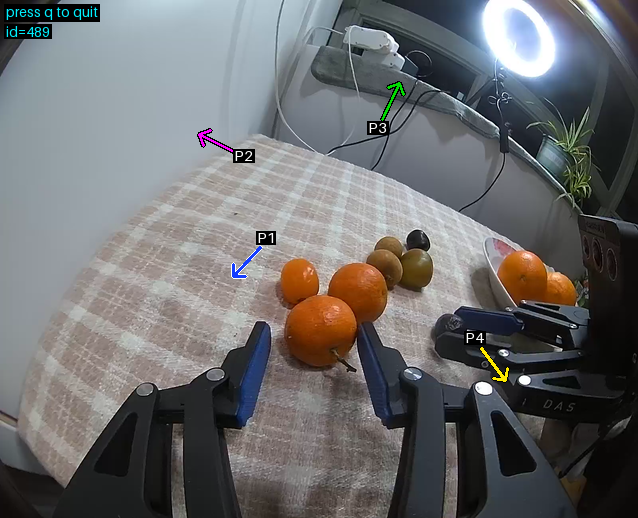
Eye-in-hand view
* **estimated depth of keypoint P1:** 15.1 cm
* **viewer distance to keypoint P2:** 22.4 cm
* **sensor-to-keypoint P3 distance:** 36.8 cm
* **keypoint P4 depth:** 8.8 cm
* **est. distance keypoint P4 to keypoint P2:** 33.5 cm
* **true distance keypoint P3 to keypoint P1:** 48.1 cm
